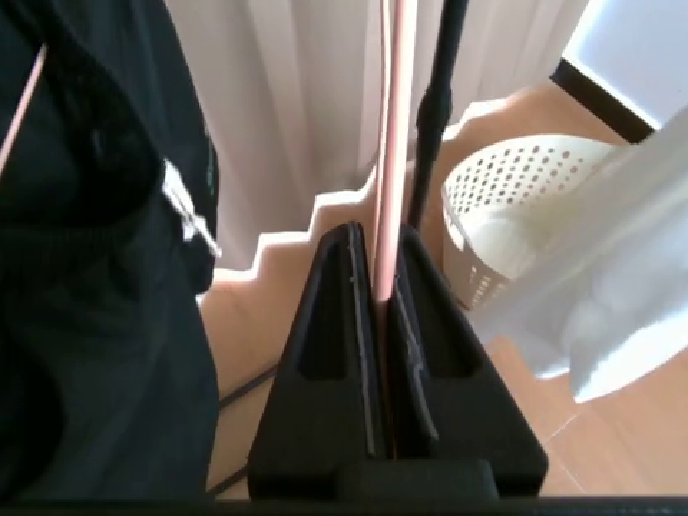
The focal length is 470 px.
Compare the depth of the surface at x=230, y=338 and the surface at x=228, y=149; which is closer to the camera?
The surface at x=228, y=149.
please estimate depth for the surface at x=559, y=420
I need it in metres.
Roughly 1.135 metres.
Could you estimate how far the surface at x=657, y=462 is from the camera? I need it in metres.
Roughly 1.083 metres.
